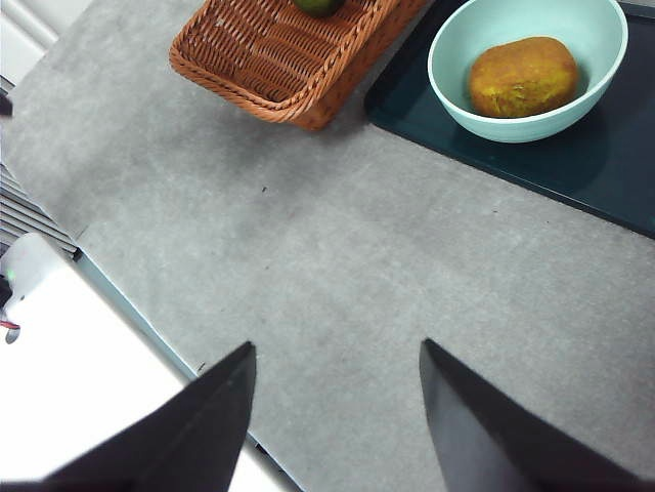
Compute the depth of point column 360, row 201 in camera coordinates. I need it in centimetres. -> 36.7 centimetres
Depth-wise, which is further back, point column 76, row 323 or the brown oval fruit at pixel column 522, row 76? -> point column 76, row 323
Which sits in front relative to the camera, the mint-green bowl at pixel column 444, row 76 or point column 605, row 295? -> point column 605, row 295
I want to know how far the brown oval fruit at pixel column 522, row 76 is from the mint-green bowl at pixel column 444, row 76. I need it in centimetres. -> 5.3 centimetres
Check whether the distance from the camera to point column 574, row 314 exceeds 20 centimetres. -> yes
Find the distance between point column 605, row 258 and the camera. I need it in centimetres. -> 28.5 centimetres
